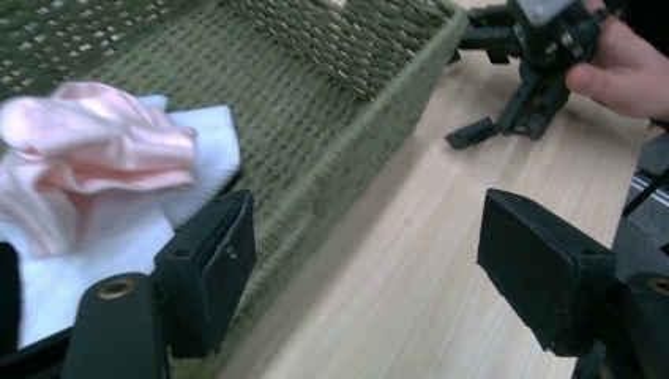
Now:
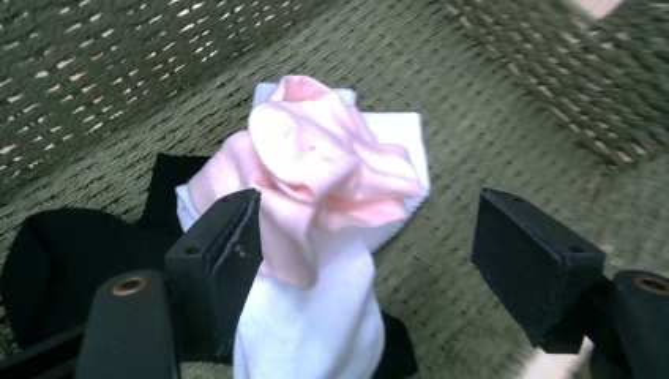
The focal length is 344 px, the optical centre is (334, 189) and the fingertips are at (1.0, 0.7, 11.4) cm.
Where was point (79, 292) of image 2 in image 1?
out of view
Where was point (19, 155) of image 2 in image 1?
out of view
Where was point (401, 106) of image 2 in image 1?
[217, 104]
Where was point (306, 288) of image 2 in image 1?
[74, 250]
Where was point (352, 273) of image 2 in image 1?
[147, 239]
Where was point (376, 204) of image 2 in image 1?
[159, 174]
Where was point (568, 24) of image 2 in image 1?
[329, 16]
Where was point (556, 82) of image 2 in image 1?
[343, 64]
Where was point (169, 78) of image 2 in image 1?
out of view
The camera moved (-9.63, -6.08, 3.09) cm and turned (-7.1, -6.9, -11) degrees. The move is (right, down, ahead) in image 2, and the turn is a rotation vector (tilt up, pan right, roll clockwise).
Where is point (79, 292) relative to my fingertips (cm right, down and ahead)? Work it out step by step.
Same point in image 1: out of view, so can't triangulate
Estimated depth ≈ 18.6 cm
Right of the camera ≈ -14.0 cm
Down from the camera ≈ 5.7 cm
Offset = (right, down, depth) − fingertips = (-14.0, 5.7, 18.6) − (1.0, 0.7, 11.4) = (-15.0, 5.0, 7.2) cm
If I closed now, would that point be between the fingertips? no
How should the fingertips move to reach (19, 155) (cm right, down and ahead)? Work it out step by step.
Same point in image 1: out of view, so can't triangulate
Estimated depth ≈ 20.4 cm
Right of the camera ≈ -18.9 cm
Down from the camera ≈ -2.1 cm
Offset = (right, down, depth) − fingertips = (-18.9, -2.1, 20.4) − (1.0, 0.7, 11.4) = (-19.9, -2.8, 9.0) cm
If I closed now, would that point be between the fingertips? no
